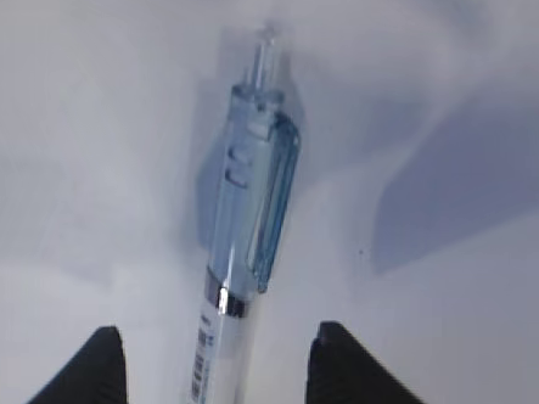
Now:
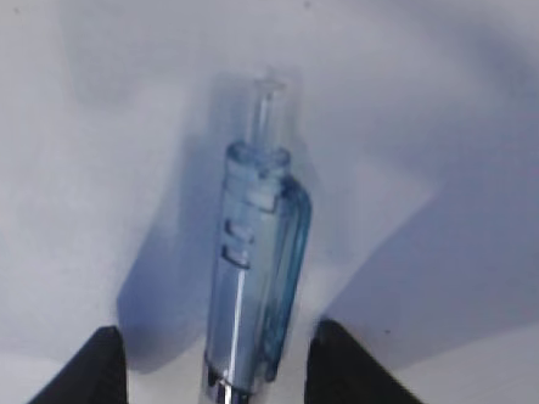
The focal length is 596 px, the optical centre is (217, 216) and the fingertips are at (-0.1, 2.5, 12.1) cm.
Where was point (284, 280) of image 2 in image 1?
[276, 200]
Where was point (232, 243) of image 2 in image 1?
[235, 167]
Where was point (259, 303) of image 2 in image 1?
[255, 219]
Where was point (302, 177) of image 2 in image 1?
[292, 113]
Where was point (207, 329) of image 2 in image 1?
[209, 240]
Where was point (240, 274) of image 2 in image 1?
[239, 192]
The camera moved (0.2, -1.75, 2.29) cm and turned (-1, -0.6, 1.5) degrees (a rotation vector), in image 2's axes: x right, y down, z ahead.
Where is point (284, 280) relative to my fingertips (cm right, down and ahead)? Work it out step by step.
In image 1: (276, 200)
Lens distortion: small
With the camera's turn undone = (276, 200) rotated by (1, 0.6, -1.5) degrees = (282, 188)
Disparity in y = 188 − 280 = -92 px
Pixels from centre = 188 − 216 = -28 px
Depth = (focal length × move down − pixels from centre × move ahead) ÷ disparity = (596 × (-1.75) − (-28) × 2.29) ÷ (-92) = (-1043 − (-64.12)) ÷ (-92) = -978.88 ÷ (-92) = 10.6 cm
Right of the camera = (x − centre x) × depth ÷ focal length = (284 − 217) × 10.6 ÷ 596 = 1.2 cm
Down from the camera = (y − centre y) × depth ÷ focal length = (280 − 216) × 10.6 ÷ 596 = 1.1 cm
Offset = (right, down, depth) − fingertips = (1.2, 1.1, 10.6) − (-0.1, 2.5, 12.1) = (1.3, -1.4, -1.5) cm
Is that point where the fingertips would close? no
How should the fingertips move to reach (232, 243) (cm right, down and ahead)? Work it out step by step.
In image 1: (235, 167)
Lens distortion: small
With the camera's turn undone = (235, 167) rotated by (1, 0.6, -1.5) degrees = (240, 156)
Disparity in y = 156 − 243 = -87 px
Pixels from centre = 156 − 216 = -60 px
Depth = (focal length × move down − pixels from centre × move ahead) ÷ disparity = (596 × (-1.75) − (-60) × 2.29) ÷ (-87) = (-1043 − (-137.4)) ÷ (-87) = -905.6 ÷ (-87) = 10.4 cm
Right of the camera = (x − centre x) × depth ÷ focal length = (232 − 217) × 10.4 ÷ 596 = 0.3 cm
Down from the camera = (y − centre y) × depth ÷ focal length = (243 − 216) × 10.4 ÷ 596 = 0.5 cm
Offset = (right, down, depth) − fingertips = (0.3, 0.5, 10.4) − (-0.1, 2.5, 12.1) = (0.4, -2.0, -1.7) cm
Is that point where the fingertips would close? no
